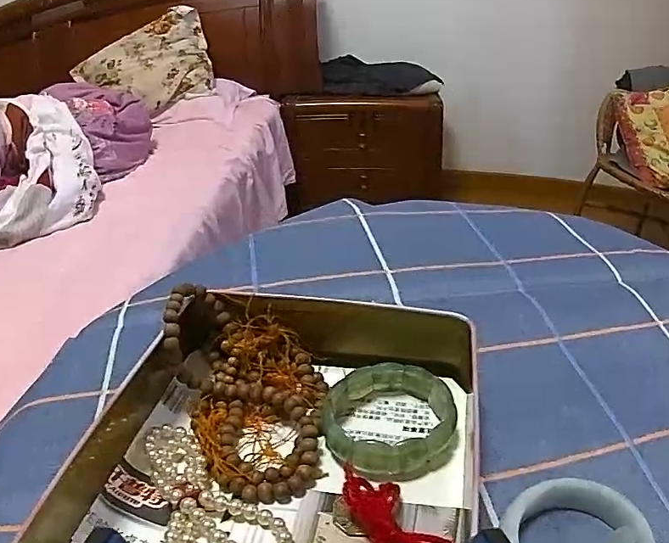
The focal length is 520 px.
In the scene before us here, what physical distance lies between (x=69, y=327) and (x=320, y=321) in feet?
1.50

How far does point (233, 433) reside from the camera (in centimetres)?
23.4

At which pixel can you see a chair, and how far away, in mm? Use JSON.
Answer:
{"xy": [641, 184], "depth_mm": 1239}

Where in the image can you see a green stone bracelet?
[392,414]

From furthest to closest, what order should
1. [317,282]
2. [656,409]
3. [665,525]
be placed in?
[317,282] > [656,409] > [665,525]

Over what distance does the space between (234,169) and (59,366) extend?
949 mm

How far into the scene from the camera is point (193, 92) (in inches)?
62.87

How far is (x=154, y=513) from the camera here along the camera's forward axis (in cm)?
19.4

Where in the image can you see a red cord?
[390,533]

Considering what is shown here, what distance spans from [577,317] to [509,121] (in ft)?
6.49

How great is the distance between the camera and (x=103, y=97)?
3.928ft

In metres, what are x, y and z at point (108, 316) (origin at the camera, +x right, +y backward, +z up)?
(-0.153, -0.332, -0.025)

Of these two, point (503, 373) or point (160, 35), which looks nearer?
point (503, 373)

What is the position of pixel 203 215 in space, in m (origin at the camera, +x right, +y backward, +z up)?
(-0.238, -0.946, 0.108)

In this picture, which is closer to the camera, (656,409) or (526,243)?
(656,409)

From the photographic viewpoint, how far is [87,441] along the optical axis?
0.582 feet

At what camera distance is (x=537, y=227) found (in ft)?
1.44

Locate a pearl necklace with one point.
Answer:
(197,533)

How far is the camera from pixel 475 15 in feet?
6.17

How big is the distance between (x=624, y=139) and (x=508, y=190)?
2.664 feet

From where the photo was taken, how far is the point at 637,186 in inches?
48.66
